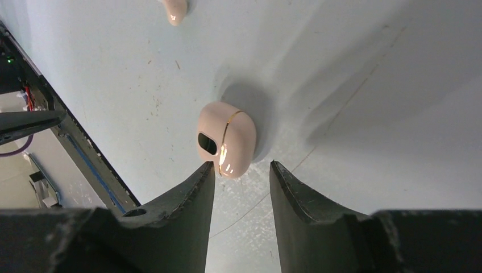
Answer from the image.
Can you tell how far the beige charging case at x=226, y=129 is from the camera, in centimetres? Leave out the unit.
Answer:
15.5
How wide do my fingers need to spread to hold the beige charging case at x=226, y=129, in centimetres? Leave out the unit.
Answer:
4.1
